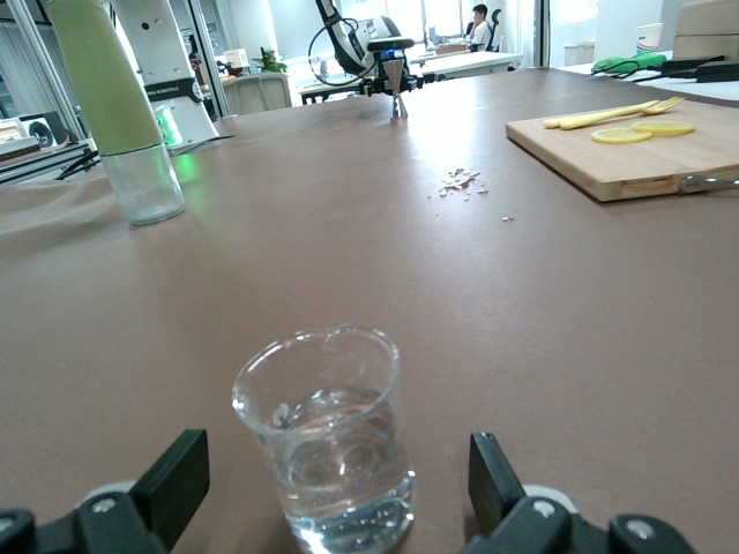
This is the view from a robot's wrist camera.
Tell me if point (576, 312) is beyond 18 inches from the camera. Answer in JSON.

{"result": false}

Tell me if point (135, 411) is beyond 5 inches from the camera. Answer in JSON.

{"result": true}

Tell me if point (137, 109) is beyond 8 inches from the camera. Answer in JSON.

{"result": true}

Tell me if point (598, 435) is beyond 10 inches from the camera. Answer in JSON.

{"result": false}

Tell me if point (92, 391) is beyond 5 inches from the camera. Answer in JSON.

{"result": true}

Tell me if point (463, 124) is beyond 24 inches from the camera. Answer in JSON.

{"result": true}

